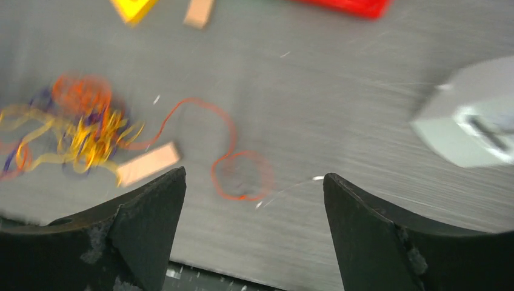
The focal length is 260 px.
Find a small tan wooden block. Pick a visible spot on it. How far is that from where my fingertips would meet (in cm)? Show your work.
Where the fingertips would meet: at (253, 176), depth ≈ 14.9 cm
Small tan wooden block: at (152, 162), depth ≈ 32.1 cm
Forward = object depth - fingertip depth = 32.1 - 14.9 = 17.2 cm
Right of the fingertips ≈ -12.7 cm
Down from the fingertips ≈ 0.3 cm
Straight-line distance = √(forward² + right² + down²) = √(17.2² + (-12.7)² + 0.3²) = 21.4 cm
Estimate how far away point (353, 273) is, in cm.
10.2
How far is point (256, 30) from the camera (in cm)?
33.8
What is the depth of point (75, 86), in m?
0.334
